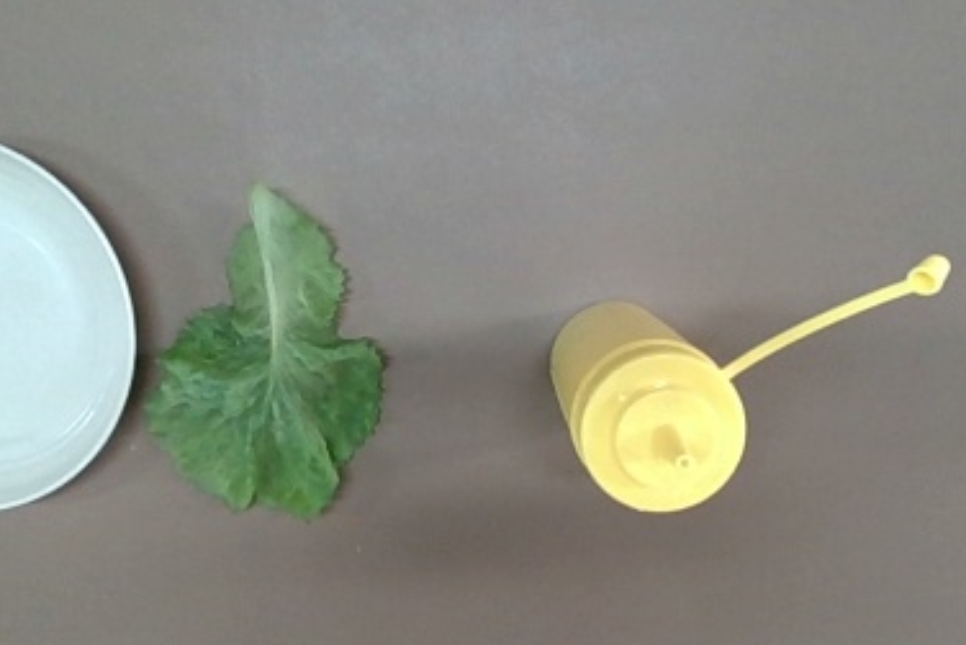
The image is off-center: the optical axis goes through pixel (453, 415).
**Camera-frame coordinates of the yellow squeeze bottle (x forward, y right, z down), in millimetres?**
(359, 70, -3)

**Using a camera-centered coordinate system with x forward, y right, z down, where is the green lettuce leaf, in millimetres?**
(516, -97, -23)

